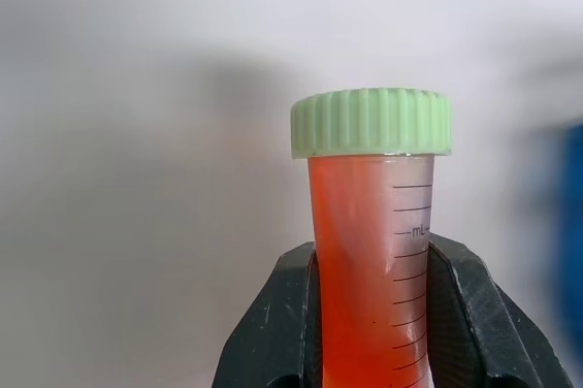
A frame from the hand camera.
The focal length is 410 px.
Question: I'd like to know the width of the green cap. I need it in cm. Number only.
Answer: 1.2

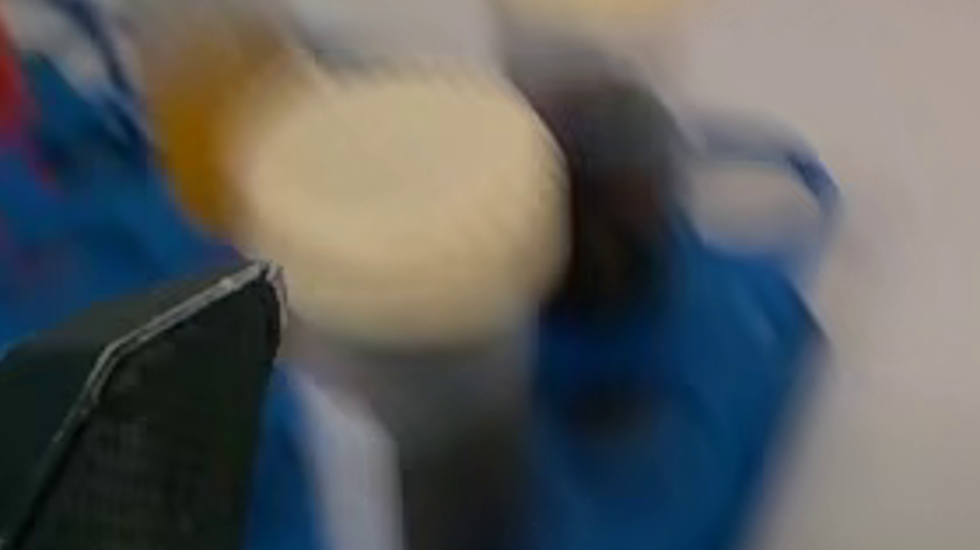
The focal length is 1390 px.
Question: I'd like to know the width of the cream cap at [407, 197]. I need it in cm. Number only.
Answer: 3.5

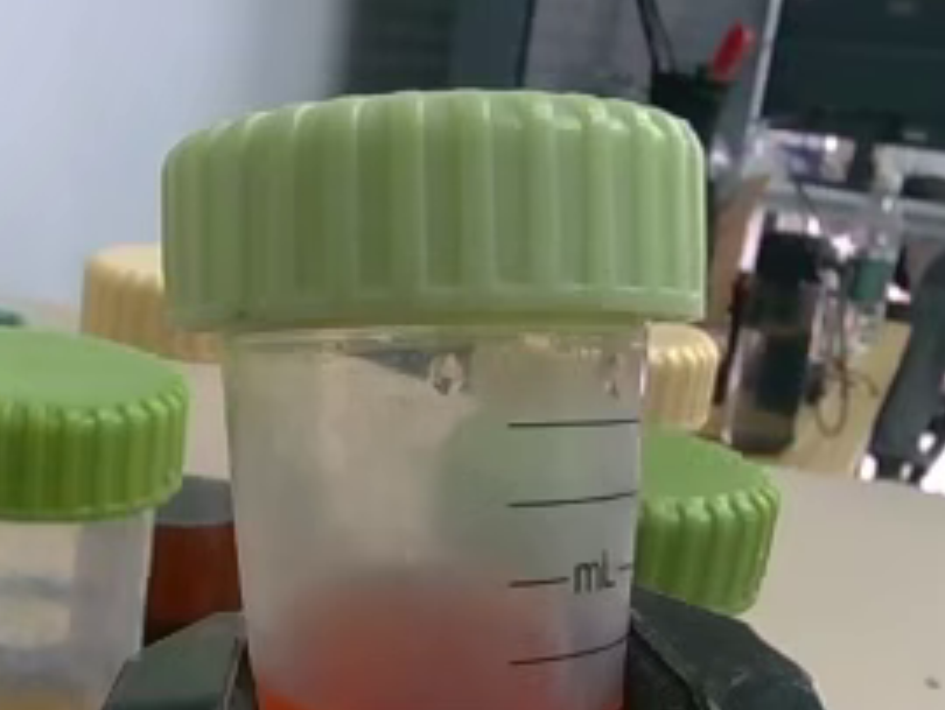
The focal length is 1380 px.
Question: I'd like to know the width of the ribbed green cap at [428, 204]. I need it in cm. Number only.
Answer: 1.2

